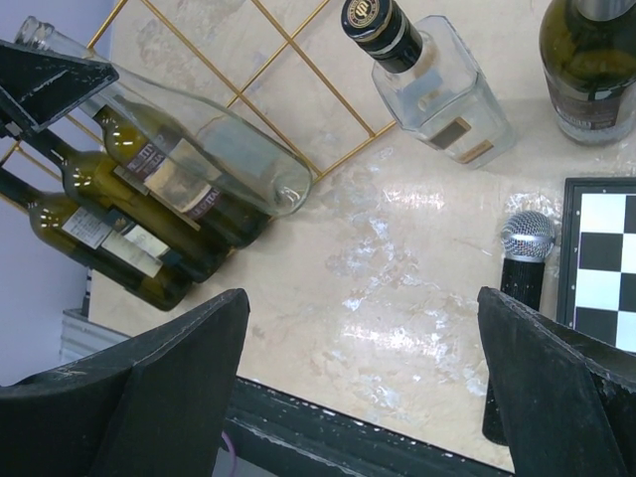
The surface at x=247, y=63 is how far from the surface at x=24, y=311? 59.8 centimetres.
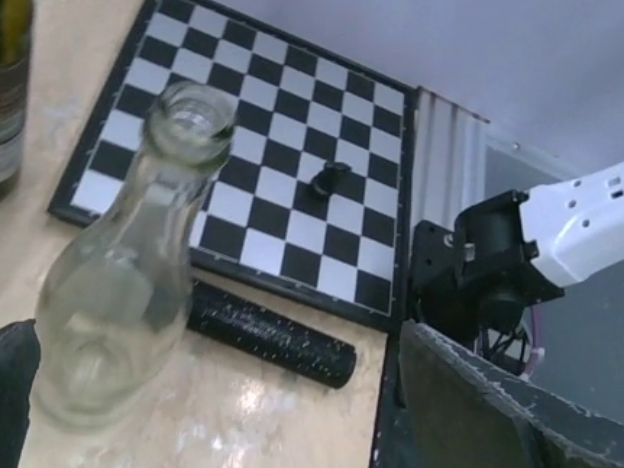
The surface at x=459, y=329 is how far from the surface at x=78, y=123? 37.9 centimetres.
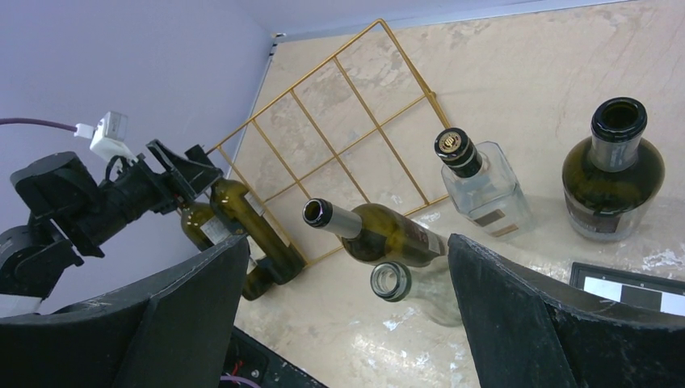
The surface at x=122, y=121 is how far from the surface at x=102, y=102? 30.9 centimetres.
